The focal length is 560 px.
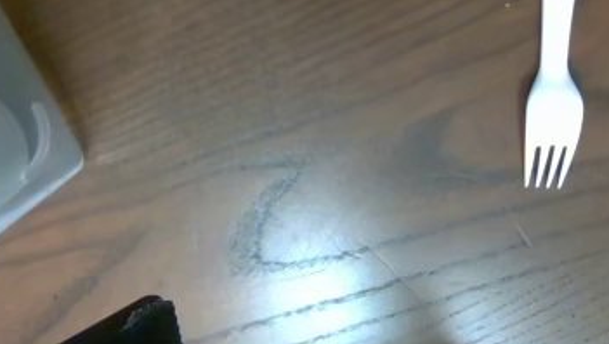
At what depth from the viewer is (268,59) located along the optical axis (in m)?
0.253

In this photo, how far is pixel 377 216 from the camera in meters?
0.269

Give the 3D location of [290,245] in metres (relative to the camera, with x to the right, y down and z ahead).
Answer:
(-0.006, 0.035, 0.279)

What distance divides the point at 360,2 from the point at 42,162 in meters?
0.156

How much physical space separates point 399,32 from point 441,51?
20mm

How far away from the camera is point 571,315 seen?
272 millimetres

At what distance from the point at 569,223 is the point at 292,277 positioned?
138 mm

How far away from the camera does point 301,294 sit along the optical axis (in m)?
0.286

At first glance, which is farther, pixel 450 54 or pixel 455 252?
pixel 455 252

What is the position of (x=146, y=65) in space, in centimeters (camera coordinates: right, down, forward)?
(-6.9, -4.8, 26.1)

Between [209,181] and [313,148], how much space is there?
5.2cm

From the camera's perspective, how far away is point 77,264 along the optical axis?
0.296m

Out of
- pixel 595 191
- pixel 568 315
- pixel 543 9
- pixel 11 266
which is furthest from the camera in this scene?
pixel 11 266

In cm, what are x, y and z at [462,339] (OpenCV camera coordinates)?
(8.1, 8.6, 28.3)

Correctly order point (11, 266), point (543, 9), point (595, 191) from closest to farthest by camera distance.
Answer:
point (543, 9)
point (595, 191)
point (11, 266)

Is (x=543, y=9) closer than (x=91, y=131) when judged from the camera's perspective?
Yes

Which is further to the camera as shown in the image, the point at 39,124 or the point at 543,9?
the point at 39,124

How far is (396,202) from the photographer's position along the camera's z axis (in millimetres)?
265

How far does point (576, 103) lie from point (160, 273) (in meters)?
0.213

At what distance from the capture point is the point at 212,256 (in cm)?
28.6

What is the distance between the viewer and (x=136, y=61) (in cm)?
26.1

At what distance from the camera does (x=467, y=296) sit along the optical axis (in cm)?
27.6

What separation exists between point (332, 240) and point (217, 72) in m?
0.095
